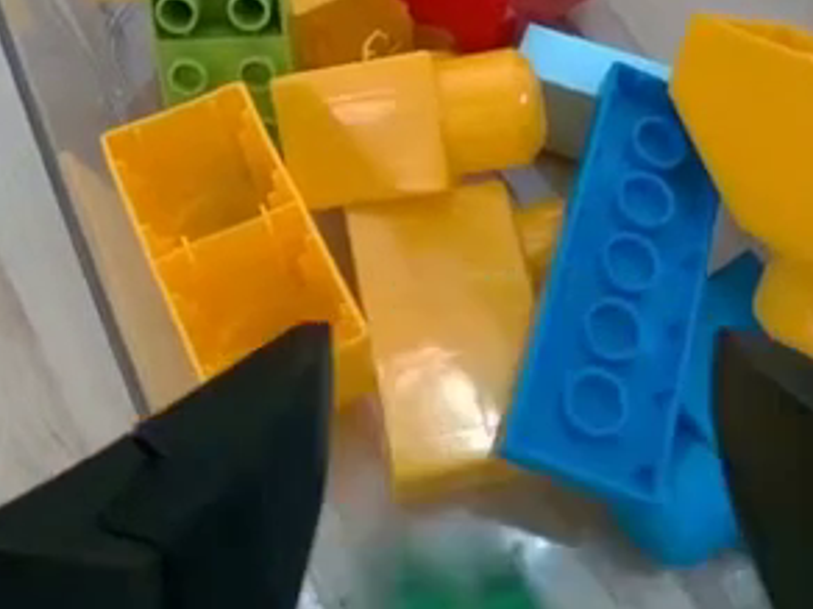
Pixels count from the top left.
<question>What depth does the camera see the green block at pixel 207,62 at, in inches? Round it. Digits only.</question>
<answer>8</answer>
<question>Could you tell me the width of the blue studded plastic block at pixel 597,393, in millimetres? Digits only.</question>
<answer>32</answer>
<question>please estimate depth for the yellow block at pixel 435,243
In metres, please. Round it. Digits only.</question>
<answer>0.20</answer>
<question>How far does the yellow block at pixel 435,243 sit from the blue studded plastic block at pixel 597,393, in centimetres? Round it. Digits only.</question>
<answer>5</answer>
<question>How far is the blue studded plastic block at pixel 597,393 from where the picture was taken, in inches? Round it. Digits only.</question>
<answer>7</answer>
